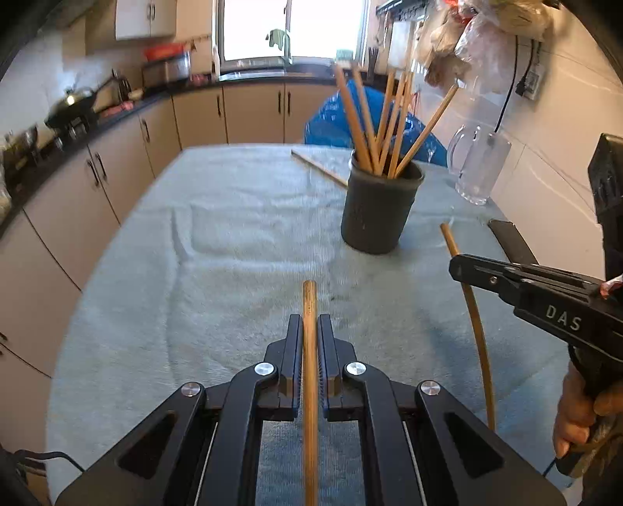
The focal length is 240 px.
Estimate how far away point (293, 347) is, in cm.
9.6
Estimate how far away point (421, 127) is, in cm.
63.4
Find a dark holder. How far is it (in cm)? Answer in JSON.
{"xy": [377, 206], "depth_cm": 22.9}
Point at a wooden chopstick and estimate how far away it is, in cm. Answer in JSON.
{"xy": [349, 106], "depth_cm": 21.8}
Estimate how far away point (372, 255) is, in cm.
27.7
